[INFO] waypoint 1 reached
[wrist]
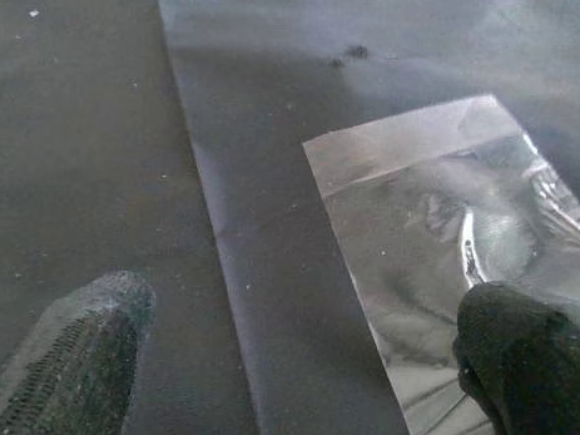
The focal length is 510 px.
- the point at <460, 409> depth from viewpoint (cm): 11
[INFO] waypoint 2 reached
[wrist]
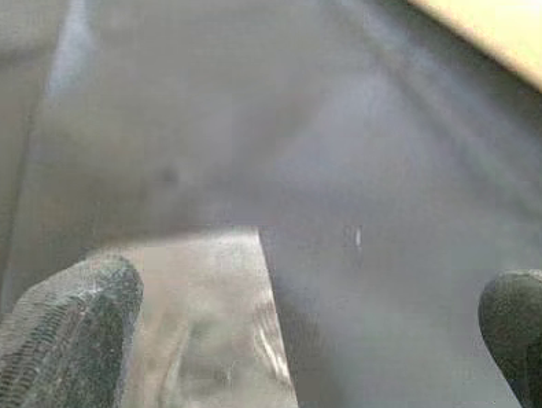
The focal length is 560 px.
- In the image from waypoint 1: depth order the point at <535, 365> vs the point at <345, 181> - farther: point at <345, 181>
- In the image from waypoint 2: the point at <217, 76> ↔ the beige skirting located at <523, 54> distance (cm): 15
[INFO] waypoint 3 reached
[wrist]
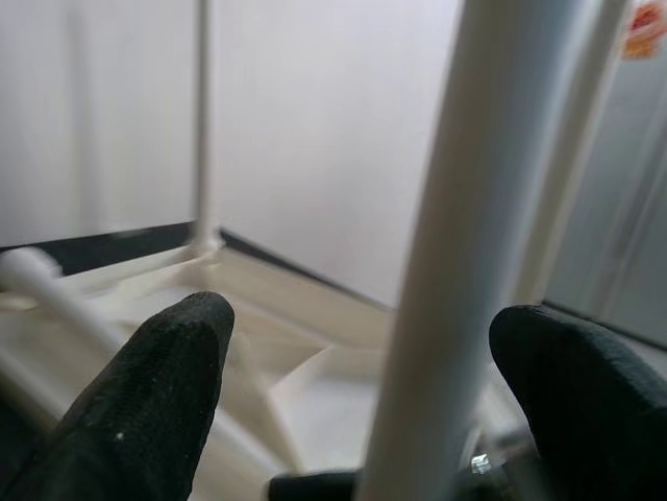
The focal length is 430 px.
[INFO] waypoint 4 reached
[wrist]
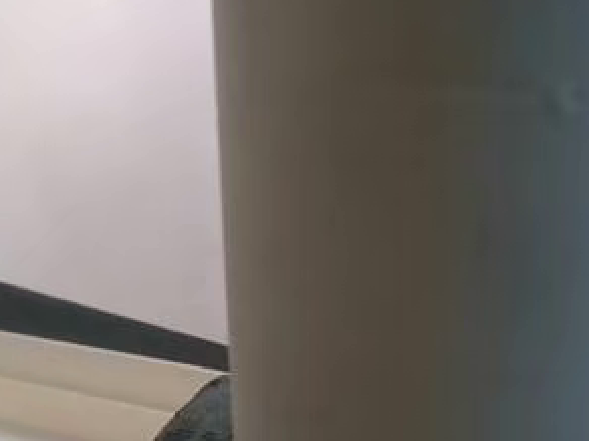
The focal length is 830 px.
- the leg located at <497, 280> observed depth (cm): 5
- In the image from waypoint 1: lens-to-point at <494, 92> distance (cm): 19
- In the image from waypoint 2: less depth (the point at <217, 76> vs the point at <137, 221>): point at <137, 221>
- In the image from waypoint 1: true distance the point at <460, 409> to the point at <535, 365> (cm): 4
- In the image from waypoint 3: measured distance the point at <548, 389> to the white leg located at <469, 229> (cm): 3
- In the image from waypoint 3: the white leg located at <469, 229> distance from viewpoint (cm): 9
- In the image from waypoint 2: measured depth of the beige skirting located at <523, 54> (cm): 24
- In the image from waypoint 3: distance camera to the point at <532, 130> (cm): 9
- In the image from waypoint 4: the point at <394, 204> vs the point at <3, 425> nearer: point at <394, 204>
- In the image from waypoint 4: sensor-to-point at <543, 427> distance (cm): 5
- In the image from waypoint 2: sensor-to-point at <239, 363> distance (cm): 18
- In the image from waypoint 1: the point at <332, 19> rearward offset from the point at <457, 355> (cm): 10
